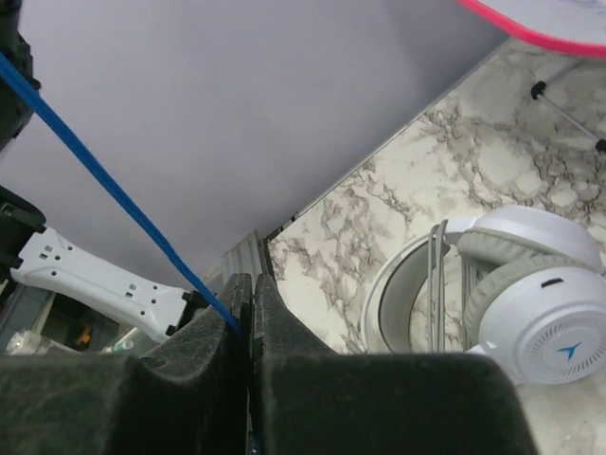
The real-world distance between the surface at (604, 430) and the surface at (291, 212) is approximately 22.5 inches.
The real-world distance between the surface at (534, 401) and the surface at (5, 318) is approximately 99.1 inches.
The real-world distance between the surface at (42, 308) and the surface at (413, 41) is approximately 98.3 inches.
